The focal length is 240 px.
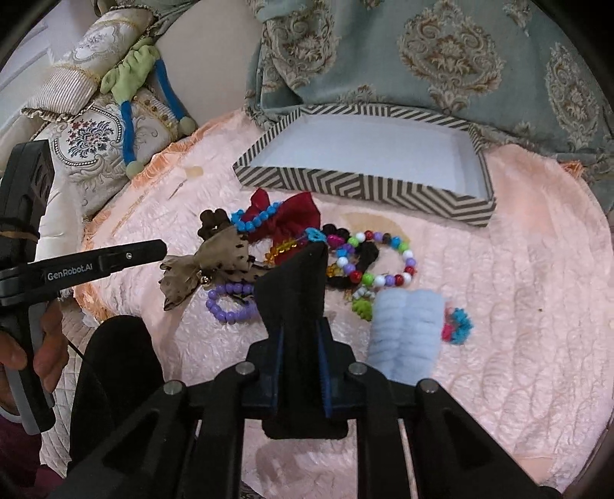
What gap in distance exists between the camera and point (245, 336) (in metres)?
0.181

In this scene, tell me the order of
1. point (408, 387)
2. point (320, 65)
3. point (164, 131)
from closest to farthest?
point (408, 387), point (320, 65), point (164, 131)

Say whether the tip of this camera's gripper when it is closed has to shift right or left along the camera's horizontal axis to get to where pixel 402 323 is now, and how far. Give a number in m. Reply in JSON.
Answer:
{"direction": "right", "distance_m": 0.061}

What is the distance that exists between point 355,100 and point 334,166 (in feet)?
0.680

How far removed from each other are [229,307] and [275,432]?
0.131 metres

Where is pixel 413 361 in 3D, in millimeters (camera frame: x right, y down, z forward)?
(64, 54, 108)

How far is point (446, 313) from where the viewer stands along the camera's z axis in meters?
0.148

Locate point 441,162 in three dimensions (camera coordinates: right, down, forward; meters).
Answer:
(0.202, -0.139, 0.261)

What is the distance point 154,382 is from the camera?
0.182 m

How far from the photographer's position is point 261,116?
0.465m

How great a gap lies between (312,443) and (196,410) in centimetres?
10.2

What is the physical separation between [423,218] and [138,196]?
55.7cm

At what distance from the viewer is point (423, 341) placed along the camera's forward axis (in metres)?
0.113

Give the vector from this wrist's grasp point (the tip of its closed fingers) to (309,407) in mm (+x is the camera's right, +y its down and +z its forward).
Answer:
(4, 27, -40)

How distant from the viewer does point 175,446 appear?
0.043 meters

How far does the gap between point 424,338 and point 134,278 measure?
13.08 inches

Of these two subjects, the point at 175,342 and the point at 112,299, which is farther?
the point at 112,299

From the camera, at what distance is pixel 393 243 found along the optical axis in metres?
0.202

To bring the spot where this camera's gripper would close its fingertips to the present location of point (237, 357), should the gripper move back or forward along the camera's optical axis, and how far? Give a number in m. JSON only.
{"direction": "forward", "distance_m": 0.042}

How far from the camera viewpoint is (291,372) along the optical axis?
0.097m

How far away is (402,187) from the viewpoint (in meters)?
0.207

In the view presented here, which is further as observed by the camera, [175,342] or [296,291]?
[175,342]

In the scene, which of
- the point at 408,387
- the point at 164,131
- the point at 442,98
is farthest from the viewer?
the point at 164,131

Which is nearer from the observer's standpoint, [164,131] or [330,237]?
[330,237]

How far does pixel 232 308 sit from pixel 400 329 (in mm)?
140

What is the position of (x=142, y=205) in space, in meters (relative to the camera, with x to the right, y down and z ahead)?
(-0.299, -0.110, 0.379)

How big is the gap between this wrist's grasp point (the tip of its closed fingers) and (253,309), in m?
0.072
